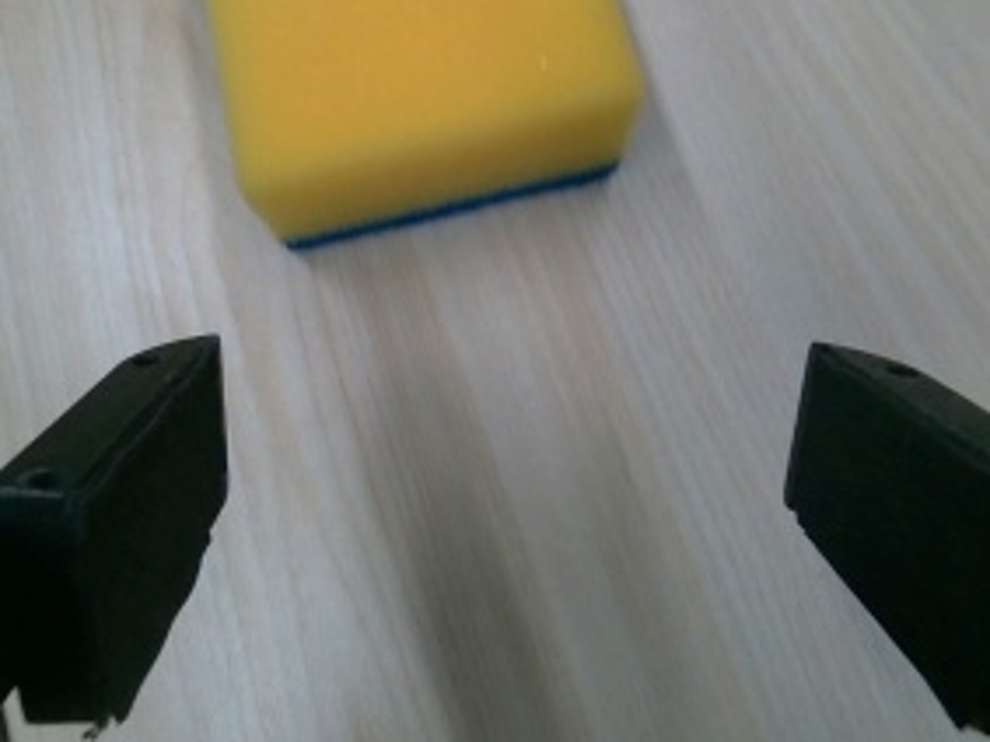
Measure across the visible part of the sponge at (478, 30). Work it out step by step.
Actual span: about 6.9 cm
Opposite edges: (223, 79), (622, 4)
Span in pixels = sqrt((622 - 223)^2 + (79 - 4)^2) = 406 px
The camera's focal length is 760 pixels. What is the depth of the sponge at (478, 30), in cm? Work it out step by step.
Distance = focal length * actual span / span in pixels = 760 * 6.9 / 406 = 12.9 cm
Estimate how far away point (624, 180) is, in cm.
15.6
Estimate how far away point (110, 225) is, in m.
0.16
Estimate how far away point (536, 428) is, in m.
0.15
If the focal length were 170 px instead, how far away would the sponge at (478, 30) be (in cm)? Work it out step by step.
Distance = focal length * actual span / span in pixels = 170 * 6.9 / 406 = 2.9 cm
